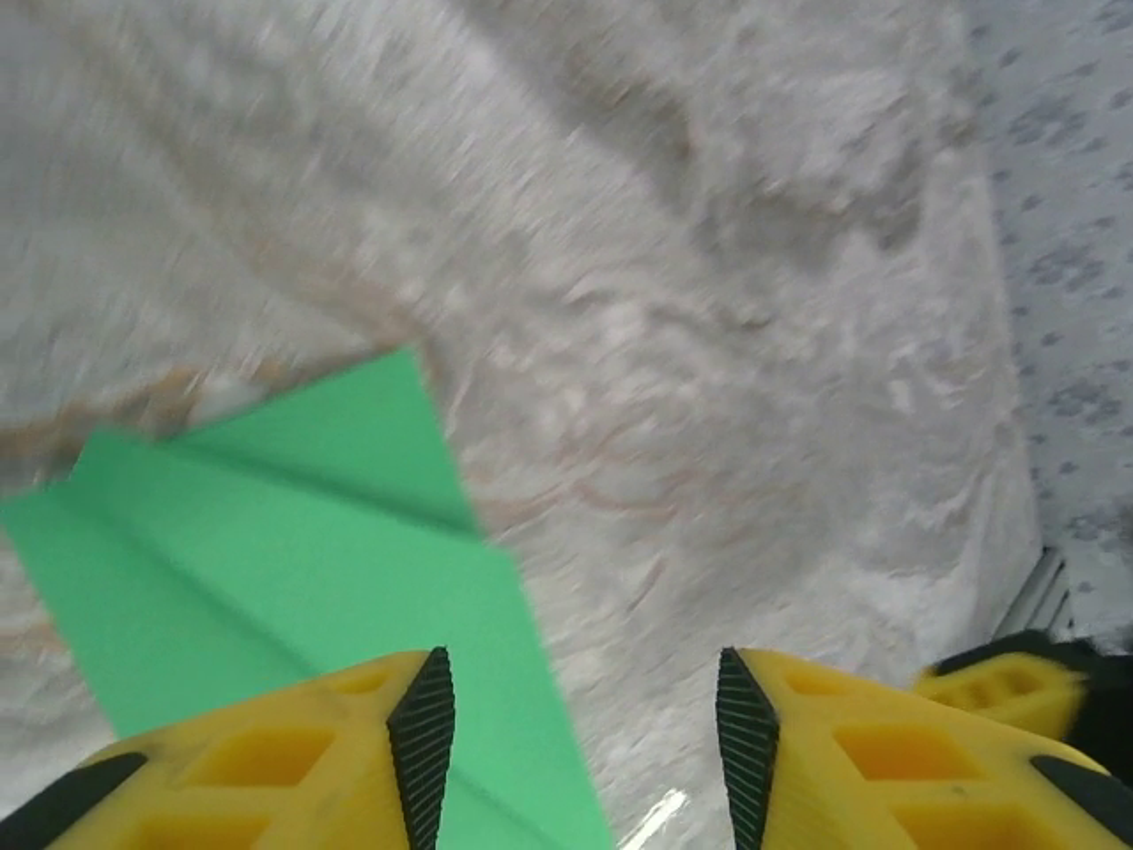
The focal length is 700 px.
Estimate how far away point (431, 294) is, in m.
0.192
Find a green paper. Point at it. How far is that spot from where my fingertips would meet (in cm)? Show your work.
Where the fingertips would meet: at (584, 687), depth ≈ 9.3 cm
Green paper: at (360, 434), depth ≈ 17.6 cm
Forward = object depth − fingertip depth = 17.6 − 9.3 = 8.3 cm
Right of the fingertips ≈ -5.6 cm
Down from the fingertips ≈ -3.3 cm
Distance = √(forward² + right² + down²) = √(8.3² + (-5.6)² + (-3.3)²) = 10.5 cm
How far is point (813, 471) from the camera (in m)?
0.329
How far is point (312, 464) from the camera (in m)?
0.167
